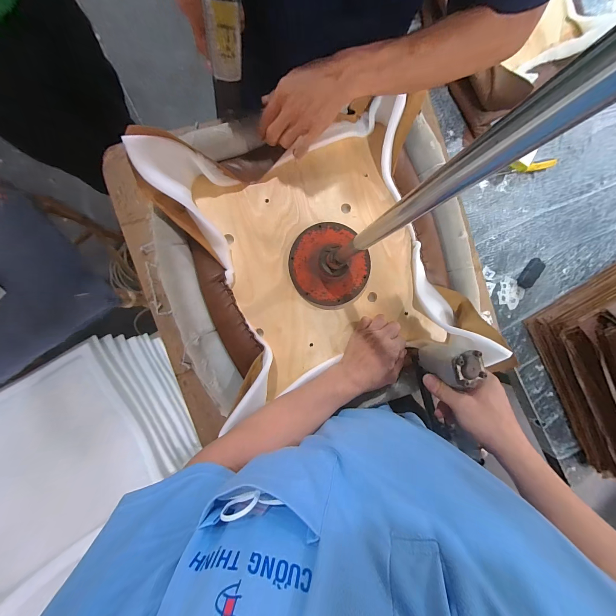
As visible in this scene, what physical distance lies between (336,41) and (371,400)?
59.3 cm

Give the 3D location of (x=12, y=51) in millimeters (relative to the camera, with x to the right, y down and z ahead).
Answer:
(-702, -610, 639)

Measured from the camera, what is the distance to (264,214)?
476 mm

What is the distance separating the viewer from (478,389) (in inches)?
14.73

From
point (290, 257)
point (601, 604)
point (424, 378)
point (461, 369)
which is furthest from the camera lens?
point (290, 257)

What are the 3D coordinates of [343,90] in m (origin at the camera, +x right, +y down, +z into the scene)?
(0.049, -0.305, 0.377)

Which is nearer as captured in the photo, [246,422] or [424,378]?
[246,422]

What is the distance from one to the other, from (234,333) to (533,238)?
3.518ft

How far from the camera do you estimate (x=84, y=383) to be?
809 millimetres

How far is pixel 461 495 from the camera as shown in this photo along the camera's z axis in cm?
21.9

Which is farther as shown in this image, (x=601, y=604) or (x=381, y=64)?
(x=381, y=64)

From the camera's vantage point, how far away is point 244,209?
47.3cm

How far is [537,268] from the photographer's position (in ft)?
3.071

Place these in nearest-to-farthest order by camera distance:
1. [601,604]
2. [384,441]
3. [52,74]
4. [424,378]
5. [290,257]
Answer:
[601,604]
[384,441]
[424,378]
[290,257]
[52,74]

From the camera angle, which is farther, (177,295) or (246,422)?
(177,295)

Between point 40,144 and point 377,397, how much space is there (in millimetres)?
1150

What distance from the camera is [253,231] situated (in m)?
0.471

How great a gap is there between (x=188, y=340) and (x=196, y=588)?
0.331m

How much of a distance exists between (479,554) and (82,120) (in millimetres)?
1309

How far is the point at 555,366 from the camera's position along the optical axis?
907 mm

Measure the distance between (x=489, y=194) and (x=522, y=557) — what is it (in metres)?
1.037

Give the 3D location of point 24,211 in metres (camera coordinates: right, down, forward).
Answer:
(-0.789, -0.267, 0.748)

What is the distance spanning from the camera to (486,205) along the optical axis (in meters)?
0.907
